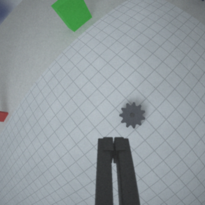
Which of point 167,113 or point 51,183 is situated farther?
point 51,183

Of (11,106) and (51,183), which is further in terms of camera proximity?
(11,106)

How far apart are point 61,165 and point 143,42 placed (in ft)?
0.847

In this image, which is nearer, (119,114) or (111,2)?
(119,114)

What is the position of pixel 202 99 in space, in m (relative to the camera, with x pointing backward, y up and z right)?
(-0.149, 0.005, 0.156)

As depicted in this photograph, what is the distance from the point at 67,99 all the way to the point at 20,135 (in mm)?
148

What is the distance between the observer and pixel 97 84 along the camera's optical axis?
0.654 ft

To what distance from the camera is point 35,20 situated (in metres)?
1.737

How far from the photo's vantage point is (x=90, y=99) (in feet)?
0.649

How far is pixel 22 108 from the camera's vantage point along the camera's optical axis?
0.784 ft

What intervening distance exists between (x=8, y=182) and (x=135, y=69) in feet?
1.379

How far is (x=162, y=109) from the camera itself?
166 mm

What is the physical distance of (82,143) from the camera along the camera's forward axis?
0.621 feet

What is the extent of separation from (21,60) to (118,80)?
2.014 meters

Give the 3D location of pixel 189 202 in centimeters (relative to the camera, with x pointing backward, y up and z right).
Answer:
(-12.3, -16.6, 14.5)

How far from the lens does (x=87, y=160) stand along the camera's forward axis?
0.182 meters

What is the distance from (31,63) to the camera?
1501 millimetres

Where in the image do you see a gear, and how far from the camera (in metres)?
(129,112), 0.171 metres
